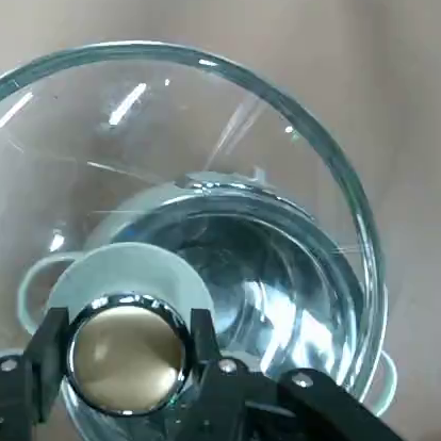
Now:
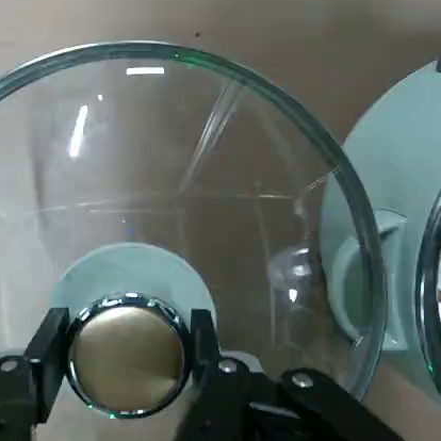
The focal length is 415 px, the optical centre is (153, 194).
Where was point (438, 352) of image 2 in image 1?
hidden
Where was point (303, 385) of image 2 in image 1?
on the gripper
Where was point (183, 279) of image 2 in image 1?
moved
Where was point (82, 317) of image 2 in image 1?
moved
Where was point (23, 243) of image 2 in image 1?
out of view
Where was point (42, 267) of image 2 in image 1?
out of view
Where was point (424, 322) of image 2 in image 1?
hidden
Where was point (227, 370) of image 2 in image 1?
on the gripper
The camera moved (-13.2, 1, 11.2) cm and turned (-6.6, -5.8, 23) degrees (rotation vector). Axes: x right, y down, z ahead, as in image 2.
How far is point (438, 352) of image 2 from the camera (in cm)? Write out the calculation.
In image 1: hidden, so can't triangulate
Depth ~ 20.0 cm
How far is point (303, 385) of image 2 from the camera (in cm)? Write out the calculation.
In image 1: it moves with the camera, so can't triangulate
Depth ~ 9.8 cm
